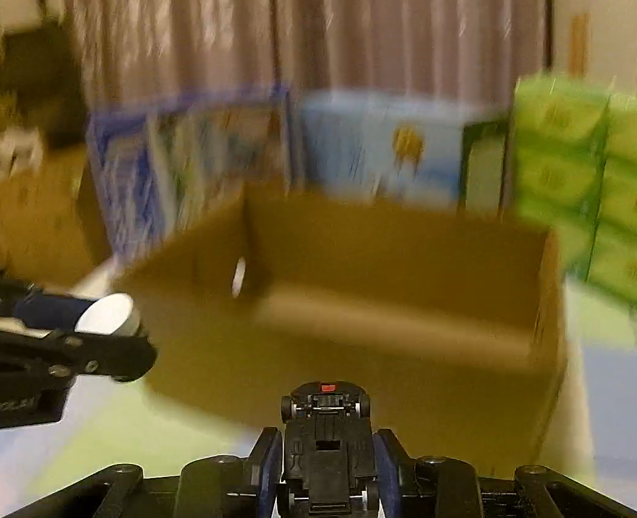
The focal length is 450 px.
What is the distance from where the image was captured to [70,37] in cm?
171.5

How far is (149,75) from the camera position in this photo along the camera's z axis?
1.66m

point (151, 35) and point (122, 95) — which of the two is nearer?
point (151, 35)

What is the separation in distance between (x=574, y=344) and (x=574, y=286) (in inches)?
5.29

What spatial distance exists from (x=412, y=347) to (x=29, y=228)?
1.32m

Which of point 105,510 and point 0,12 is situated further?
point 0,12

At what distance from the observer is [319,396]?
0.473ft

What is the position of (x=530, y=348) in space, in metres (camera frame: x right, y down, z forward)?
(0.215, 0.085, 0.423)

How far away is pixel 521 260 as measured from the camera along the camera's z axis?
405 millimetres

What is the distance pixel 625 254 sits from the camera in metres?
0.46

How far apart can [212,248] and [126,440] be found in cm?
20.8

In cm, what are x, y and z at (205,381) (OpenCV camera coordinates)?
(-8.8, 9.3, 33.8)

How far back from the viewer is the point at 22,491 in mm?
287

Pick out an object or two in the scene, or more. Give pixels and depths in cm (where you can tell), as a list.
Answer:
- jar [108,314]
- cardboard box [390,286]: 48.4 cm
- black toy car [327,452]: 12.4 cm

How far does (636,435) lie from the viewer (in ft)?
1.00

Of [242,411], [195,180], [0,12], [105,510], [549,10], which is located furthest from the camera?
[0,12]

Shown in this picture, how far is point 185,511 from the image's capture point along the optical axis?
0.07 metres

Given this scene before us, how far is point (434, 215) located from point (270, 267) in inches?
8.11
